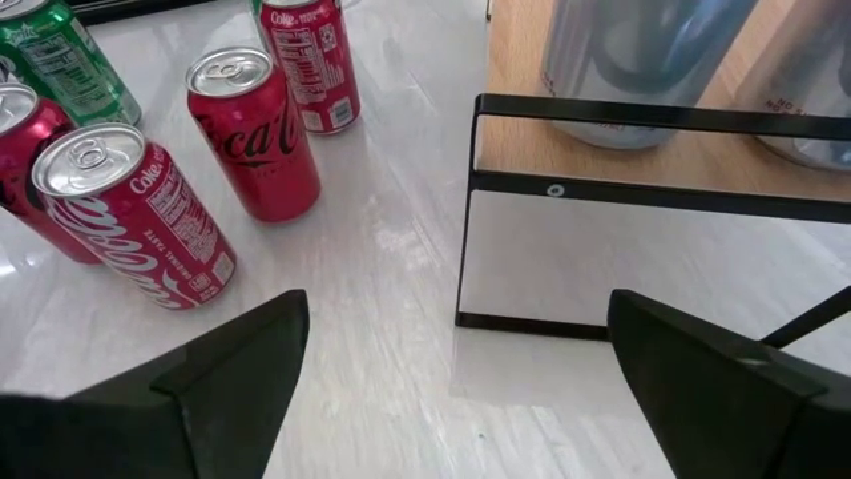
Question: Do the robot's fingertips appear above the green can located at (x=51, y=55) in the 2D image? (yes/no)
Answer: No

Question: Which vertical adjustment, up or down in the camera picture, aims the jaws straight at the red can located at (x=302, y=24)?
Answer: Up

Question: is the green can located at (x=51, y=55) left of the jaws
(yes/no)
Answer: Yes

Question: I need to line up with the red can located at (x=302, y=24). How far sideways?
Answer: Left 10.3 centimeters

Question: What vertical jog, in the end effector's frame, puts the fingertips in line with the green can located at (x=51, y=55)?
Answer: Up 7.3 centimeters

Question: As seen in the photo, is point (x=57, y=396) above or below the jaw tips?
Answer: Below

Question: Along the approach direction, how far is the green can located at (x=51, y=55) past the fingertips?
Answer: 26.6 centimeters

